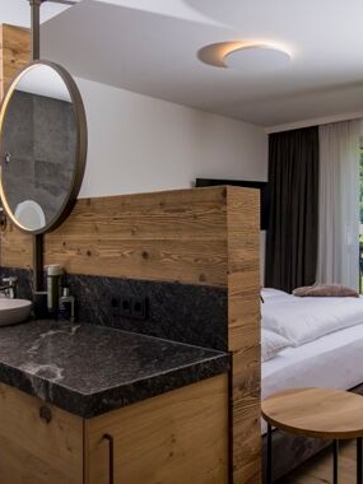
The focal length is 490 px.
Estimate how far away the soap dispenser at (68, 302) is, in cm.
191.9
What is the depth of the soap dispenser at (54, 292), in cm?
196.5
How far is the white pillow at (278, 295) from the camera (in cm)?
348.6
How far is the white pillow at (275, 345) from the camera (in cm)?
220.5
